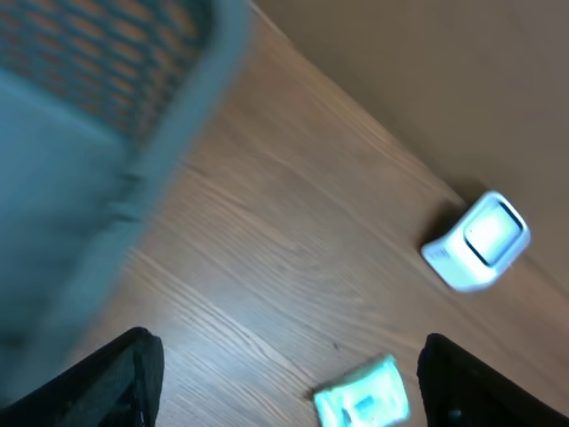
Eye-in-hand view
<question>how far away is the spot at [158, 189] from the camera in this shot</question>
<answer>Roughly 17.9 cm</answer>
<question>how far away is the spot at [178, 287] from the camera in this shot</question>
<answer>Roughly 43.7 cm</answer>
<question>how far away is the spot at [409, 408] from the camera in this shot</question>
<answer>Roughly 50.8 cm</answer>
<question>how far away is the spot at [406, 324] from the camera in this shot</question>
<answer>Roughly 54.0 cm</answer>
<question>how far away is the spot at [153, 80] from the camera in this shot</question>
<answer>Roughly 31.5 cm</answer>
<question>how far away is the spot at [544, 87] from the camera in this shot</question>
<answer>Roughly 45.7 cm</answer>
